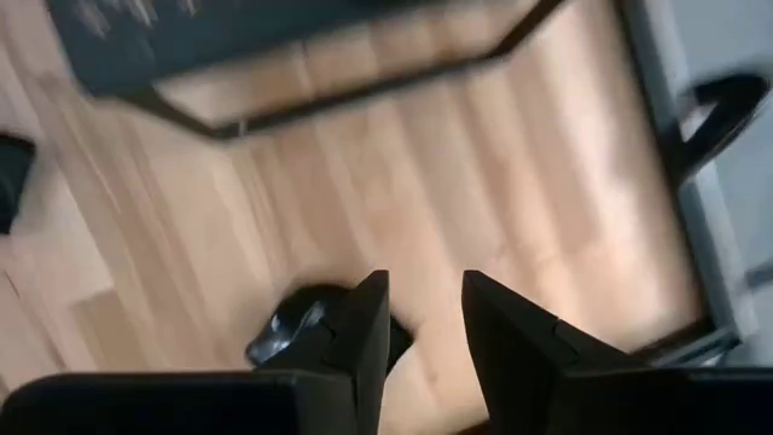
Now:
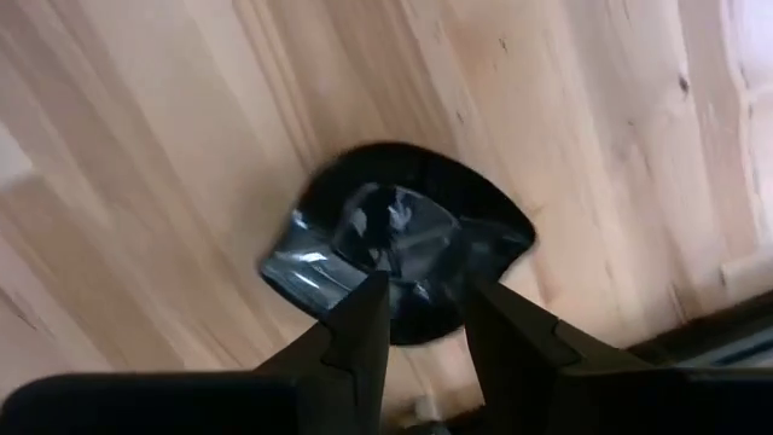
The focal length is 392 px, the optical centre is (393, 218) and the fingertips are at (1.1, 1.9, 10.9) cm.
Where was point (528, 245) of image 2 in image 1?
[411, 344]
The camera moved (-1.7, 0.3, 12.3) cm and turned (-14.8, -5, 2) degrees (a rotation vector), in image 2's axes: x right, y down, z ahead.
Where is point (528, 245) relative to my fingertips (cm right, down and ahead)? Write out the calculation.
Match in image 1: (411, 344)
Lens distortion: small
With the camera's turn undone = (411, 344) rotated by (14.8, 5, -2) degrees = (447, 238)
Disparity in x = 447 − 528 = -81 px
Pixels from centre = 447 − 393 = 54 px
Depth = (focal length × move right − pixels from centre × move ahead) / disparity = (392 × (-1.7) − 54 × 12.3) / (-81) = (-666.4 − 664.2) / (-81) = -1330.6 / (-81) = 16.4 cm
Right of the camera = (x − centre x) × depth / focal length = (528 − 393) × 16.4 / 392 = 5.6 cm
Down from the camera = (y − centre y) × depth / focal length = (245 − 218) × 16.4 / 392 = 1.1 cm
Offset = (right, down, depth) − fingertips = (5.6, 1.1, 16.4) − (1.1, 1.9, 10.9) = (4.5, -0.8, 5.5) cm
Between the fingers? no
